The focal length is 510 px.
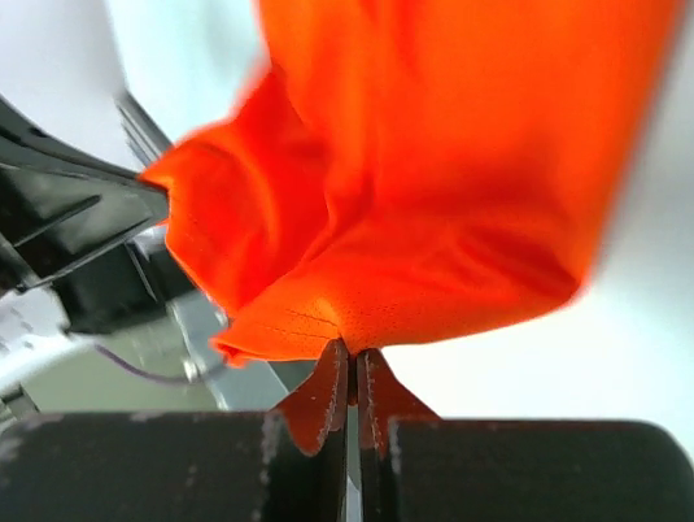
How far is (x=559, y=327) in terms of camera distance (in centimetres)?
20.5

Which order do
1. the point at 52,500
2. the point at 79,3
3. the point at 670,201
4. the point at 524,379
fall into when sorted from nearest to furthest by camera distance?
the point at 52,500, the point at 670,201, the point at 524,379, the point at 79,3

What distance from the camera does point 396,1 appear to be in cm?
18.8

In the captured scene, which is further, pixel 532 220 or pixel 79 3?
pixel 79 3

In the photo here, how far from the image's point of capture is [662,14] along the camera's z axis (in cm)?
12.7

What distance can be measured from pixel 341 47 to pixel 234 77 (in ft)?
0.508

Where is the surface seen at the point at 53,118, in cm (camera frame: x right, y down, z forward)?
(-39.2, -18.9, 67.0)

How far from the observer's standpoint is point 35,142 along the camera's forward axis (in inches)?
9.77

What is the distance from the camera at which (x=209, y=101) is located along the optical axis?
0.415 meters

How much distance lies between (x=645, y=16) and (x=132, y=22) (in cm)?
51.5

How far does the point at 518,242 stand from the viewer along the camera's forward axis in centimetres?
18.0

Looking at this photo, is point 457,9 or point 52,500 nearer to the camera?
point 52,500

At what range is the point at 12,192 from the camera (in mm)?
242

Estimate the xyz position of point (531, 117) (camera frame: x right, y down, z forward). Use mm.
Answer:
(60, -47, 165)

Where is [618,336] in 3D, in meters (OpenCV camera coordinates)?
(0.099, 0.028, 0.182)

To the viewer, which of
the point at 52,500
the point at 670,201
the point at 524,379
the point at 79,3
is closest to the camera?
the point at 52,500

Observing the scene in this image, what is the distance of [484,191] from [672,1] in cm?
8.1

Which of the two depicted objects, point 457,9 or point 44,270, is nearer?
point 457,9

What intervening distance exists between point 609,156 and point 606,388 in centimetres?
9.7

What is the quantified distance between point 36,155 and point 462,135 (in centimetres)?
20.0

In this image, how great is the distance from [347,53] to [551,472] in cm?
21.7

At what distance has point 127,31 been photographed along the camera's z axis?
0.538m

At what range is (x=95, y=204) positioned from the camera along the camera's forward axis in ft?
0.820
